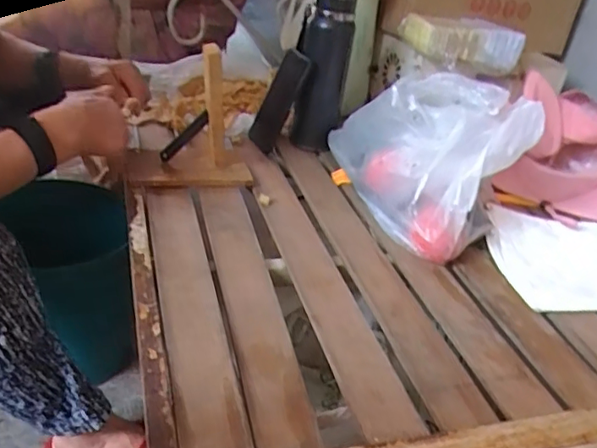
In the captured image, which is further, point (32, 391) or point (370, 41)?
point (370, 41)

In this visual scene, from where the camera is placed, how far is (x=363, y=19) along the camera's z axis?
1.060m

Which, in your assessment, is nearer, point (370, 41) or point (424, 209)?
point (424, 209)

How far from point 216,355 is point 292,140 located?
0.648 meters

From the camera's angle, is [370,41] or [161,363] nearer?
[161,363]

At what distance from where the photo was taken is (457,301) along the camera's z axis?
2.212ft

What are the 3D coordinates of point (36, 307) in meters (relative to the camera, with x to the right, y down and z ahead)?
(-0.276, 0.088, 0.590)

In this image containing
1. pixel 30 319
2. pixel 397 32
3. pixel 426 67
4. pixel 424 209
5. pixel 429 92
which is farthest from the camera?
pixel 397 32

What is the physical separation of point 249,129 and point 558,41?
2.358 feet

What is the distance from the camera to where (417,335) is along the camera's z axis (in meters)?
0.615

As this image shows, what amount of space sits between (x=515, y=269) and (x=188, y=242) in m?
0.420

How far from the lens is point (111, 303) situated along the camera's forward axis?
83.3cm

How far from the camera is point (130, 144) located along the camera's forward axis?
2.771 feet

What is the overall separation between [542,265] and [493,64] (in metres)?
0.450

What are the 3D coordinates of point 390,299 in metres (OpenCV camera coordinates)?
(0.108, 0.089, 0.659)

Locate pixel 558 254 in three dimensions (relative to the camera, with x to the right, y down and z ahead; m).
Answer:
(0.362, 0.043, 0.781)

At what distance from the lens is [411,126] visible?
32.06 inches

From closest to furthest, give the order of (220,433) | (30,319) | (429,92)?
(220,433) → (30,319) → (429,92)

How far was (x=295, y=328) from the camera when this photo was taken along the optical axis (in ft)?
2.645

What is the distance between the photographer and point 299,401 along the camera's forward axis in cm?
51.8

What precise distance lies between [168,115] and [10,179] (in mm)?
402

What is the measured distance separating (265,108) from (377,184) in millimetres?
348

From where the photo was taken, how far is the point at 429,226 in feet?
2.305
